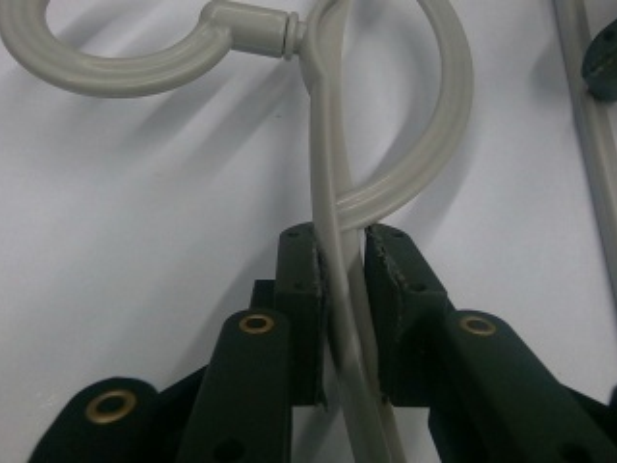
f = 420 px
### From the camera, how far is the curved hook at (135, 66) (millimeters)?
96

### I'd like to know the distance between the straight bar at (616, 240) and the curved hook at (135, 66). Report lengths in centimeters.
14.3

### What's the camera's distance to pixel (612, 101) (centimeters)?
15.1

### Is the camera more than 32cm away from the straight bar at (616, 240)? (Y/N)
N

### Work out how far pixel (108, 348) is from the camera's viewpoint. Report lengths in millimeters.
114

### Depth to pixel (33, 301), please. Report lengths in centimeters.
12.0

